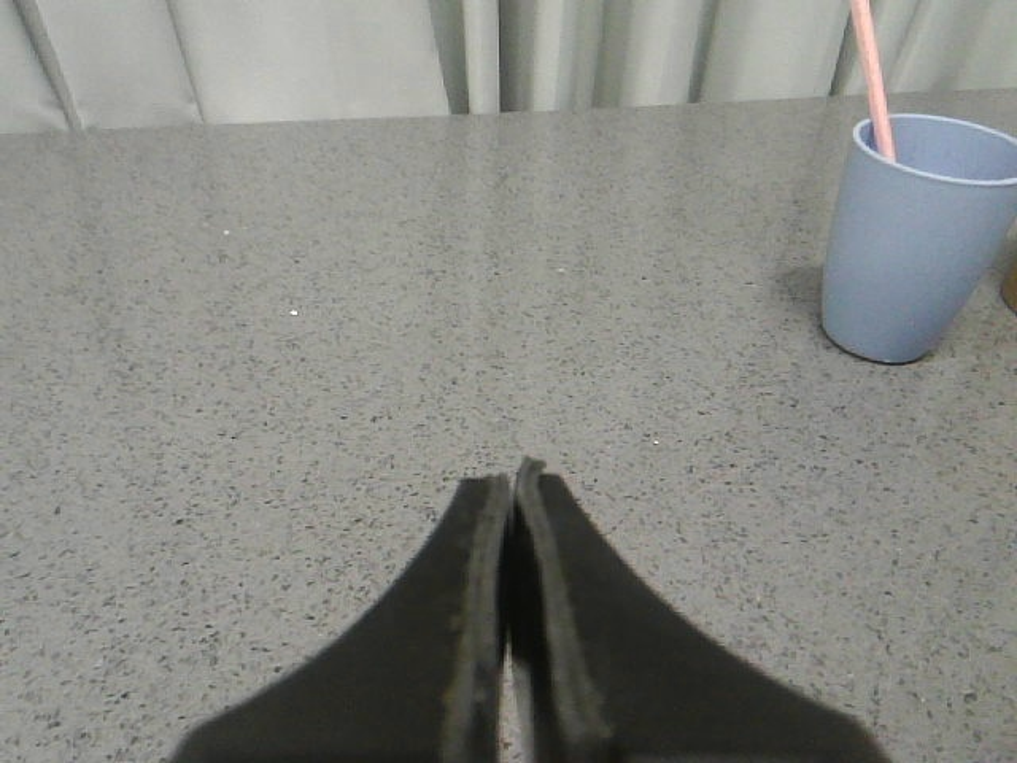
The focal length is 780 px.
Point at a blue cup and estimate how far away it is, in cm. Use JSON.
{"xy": [924, 218], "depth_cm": 33.5}
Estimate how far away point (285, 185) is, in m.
0.538
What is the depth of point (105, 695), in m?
0.246
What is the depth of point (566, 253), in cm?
47.7
